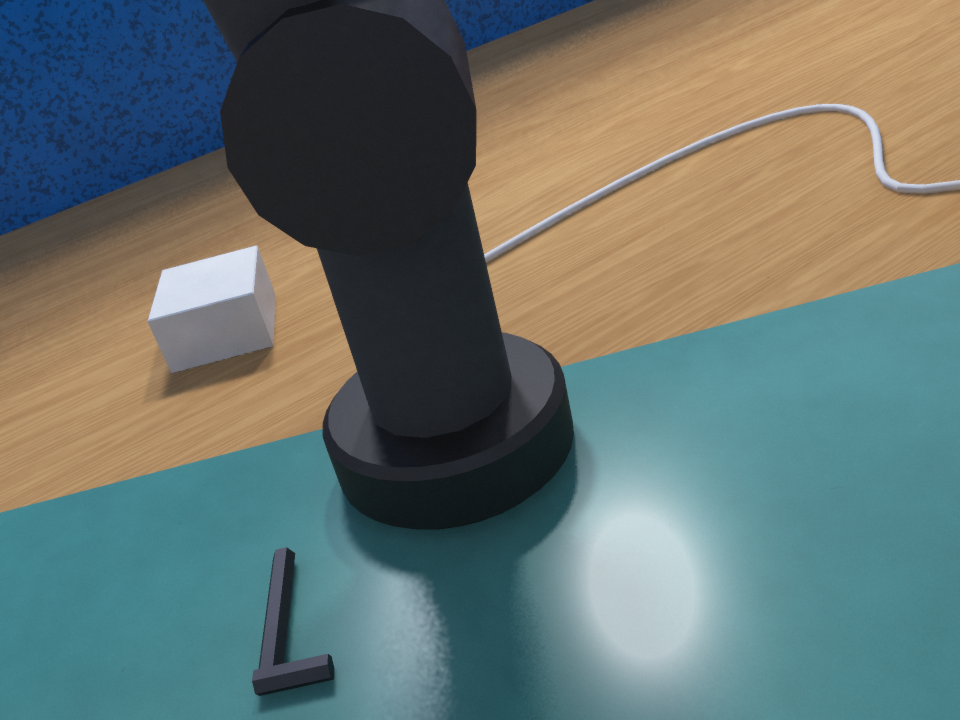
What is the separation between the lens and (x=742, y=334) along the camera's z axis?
0.480 m

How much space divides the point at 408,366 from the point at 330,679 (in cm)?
12.4

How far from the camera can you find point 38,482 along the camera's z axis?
501mm

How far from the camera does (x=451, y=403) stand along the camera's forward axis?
0.393 metres

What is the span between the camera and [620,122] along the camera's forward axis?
0.780 meters

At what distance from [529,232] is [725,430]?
249 millimetres

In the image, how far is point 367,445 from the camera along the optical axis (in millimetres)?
406

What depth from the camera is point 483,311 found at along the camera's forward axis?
15.34 inches

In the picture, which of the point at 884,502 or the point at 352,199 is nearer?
the point at 352,199

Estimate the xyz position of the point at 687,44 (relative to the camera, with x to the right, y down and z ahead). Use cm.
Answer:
(20.5, -31.1, 92.5)

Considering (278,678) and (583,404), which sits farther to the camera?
(583,404)

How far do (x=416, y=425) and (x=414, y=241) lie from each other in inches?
3.36

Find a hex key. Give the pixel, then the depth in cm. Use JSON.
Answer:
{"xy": [276, 637], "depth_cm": 35.8}

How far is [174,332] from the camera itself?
22.01 inches

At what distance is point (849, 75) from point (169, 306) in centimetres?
56.2

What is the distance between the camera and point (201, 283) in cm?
58.1

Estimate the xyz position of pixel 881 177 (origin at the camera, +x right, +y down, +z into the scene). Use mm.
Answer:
(252, -114, 588)

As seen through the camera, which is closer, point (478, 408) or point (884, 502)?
point (884, 502)
